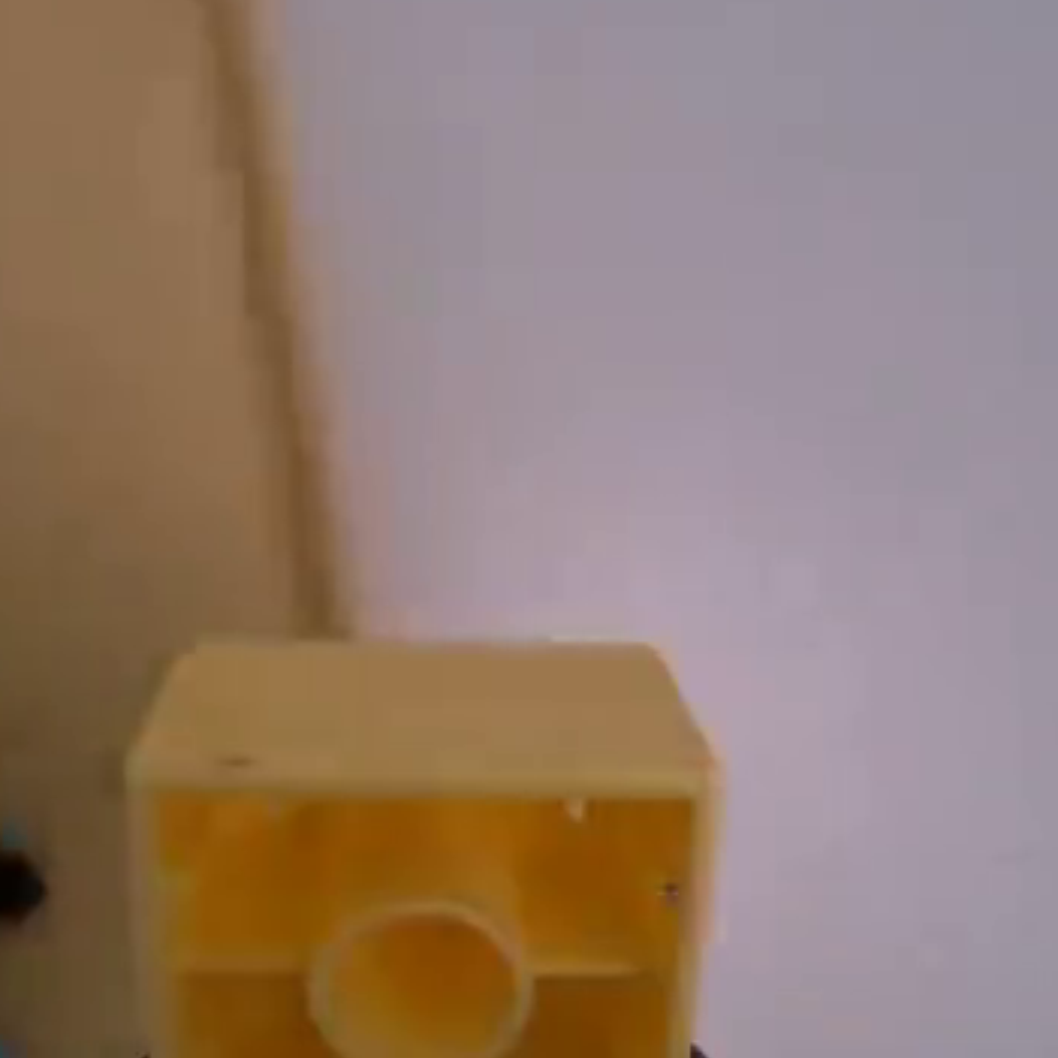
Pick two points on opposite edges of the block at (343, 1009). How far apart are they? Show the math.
Physical span ≈ 3.2 cm
Edges: (146, 1009), (691, 1009)
Span in pixels = 691 - 146 = 545 px
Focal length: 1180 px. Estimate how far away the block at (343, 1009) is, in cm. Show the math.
Distance from the camera = focal length * physical span / span in pixels = 1180 * 3.2 / 545 = 6.9 cm
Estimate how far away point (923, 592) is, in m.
0.193
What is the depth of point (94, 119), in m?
0.175
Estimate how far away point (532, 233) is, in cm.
18.4
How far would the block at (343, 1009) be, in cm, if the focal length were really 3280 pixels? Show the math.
Distance from the camera = focal length * physical span / span in pixels = 3280 * 3.2 / 545 = 19.3 cm
